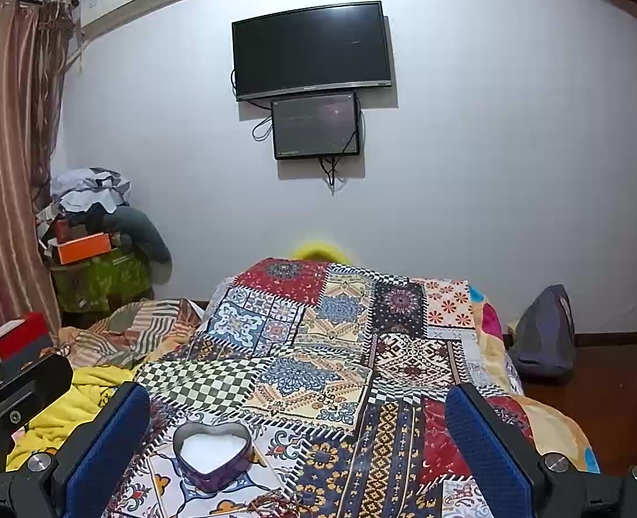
the bag at (544, 334) distance from lens - 1.294 meters.
the bed at (553, 426) observed depth - 0.365 meters.
farther item, the spot at pixel (167, 106) vs the spot at pixel (244, 409) - The spot at pixel (167, 106).
more distant of the spot at pixel (325, 498) / the spot at pixel (87, 260) - The spot at pixel (87, 260).
